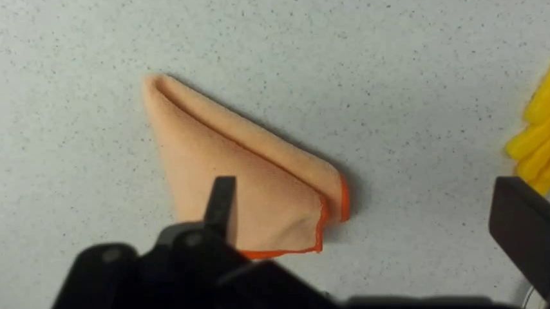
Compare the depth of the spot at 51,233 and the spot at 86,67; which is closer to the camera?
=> Looks like the spot at 86,67.
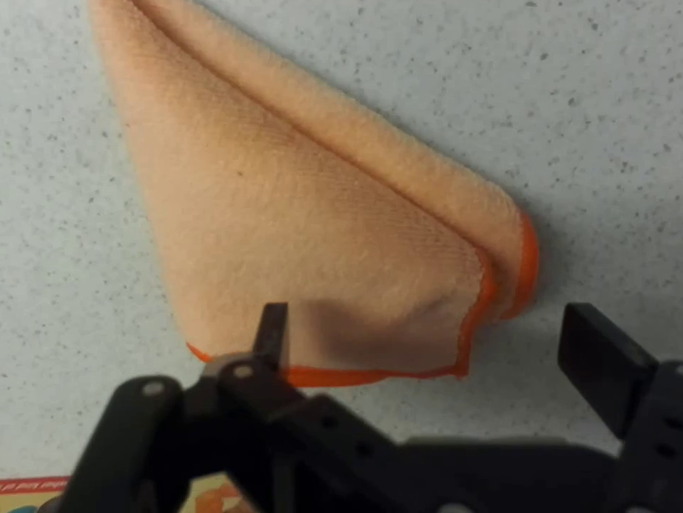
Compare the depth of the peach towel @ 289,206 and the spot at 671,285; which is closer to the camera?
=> Looks like the peach towel @ 289,206.
